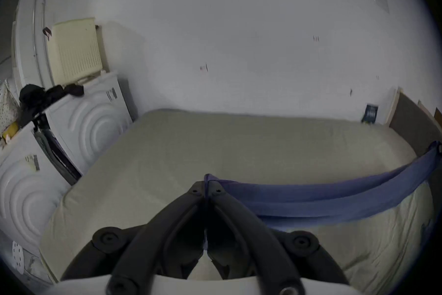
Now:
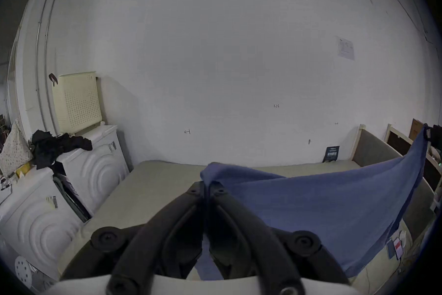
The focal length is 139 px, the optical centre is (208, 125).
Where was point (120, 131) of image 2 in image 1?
[123, 80]
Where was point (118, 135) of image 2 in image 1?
[121, 83]
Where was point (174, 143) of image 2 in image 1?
[187, 85]
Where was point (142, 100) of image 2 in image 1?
[147, 36]
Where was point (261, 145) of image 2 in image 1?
[297, 87]
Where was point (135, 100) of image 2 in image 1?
[139, 37]
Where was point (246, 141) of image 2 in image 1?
[279, 80]
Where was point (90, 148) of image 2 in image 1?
[81, 94]
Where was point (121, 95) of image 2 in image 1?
[124, 37]
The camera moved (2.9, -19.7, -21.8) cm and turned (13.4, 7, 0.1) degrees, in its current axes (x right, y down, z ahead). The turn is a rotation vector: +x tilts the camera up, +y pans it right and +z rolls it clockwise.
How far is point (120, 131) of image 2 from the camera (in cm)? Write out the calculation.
Same point in image 1: (123, 80)
Lens distortion: too large to triangulate
Depth by eye ≈ 113.7 cm
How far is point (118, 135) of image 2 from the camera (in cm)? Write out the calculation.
Same point in image 1: (121, 83)
Lens distortion: too large to triangulate
Depth by eye ≈ 115.3 cm
